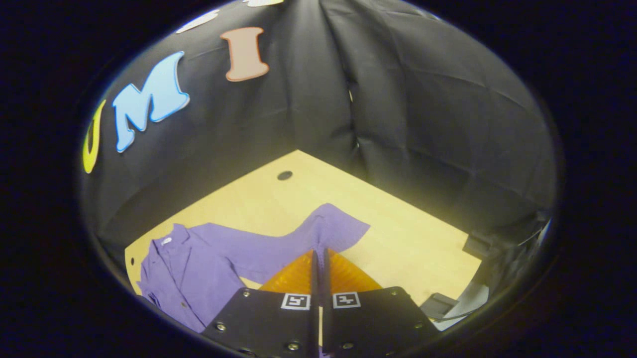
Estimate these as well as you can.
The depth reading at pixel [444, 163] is 0.461 metres.
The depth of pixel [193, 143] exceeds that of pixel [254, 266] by 0.141 metres.
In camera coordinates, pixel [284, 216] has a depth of 0.357 metres.
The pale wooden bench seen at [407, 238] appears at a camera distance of 0.262 metres.
